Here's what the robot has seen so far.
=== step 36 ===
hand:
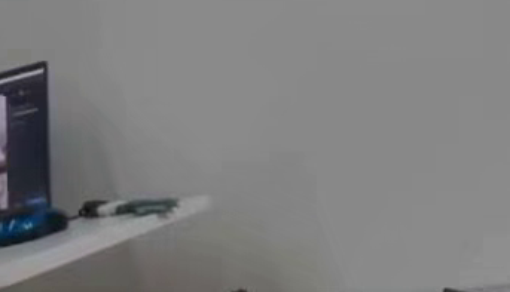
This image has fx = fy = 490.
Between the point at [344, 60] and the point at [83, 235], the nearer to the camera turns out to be the point at [83, 235].
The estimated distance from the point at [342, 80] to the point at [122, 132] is 376mm.
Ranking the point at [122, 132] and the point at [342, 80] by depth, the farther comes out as the point at [122, 132].
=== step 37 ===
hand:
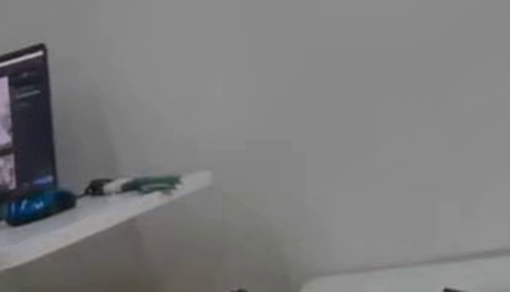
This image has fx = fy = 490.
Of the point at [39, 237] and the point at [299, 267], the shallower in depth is the point at [39, 237].
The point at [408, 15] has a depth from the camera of 666mm.
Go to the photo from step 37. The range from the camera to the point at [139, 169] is 865mm.
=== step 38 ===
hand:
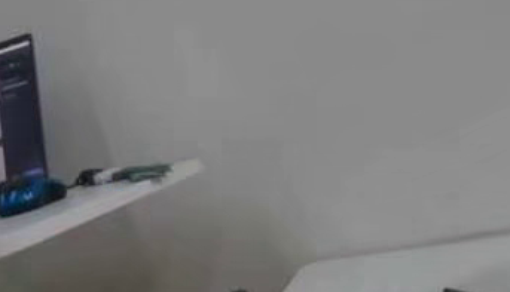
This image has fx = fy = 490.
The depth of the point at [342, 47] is 705mm.
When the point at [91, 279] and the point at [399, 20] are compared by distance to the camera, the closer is the point at [399, 20].
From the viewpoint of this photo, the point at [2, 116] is 788mm away.
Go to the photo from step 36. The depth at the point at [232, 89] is 762mm.
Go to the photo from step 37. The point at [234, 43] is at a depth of 770mm.
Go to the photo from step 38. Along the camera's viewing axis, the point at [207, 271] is 852mm out.
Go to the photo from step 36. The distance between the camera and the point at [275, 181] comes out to 746mm.
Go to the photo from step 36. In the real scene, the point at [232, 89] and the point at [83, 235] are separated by 348mm, point to point.
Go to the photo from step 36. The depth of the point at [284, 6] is 722mm.
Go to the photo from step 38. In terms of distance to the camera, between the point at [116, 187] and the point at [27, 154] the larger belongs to the point at [27, 154].
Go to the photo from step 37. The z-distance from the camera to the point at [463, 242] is 678mm.
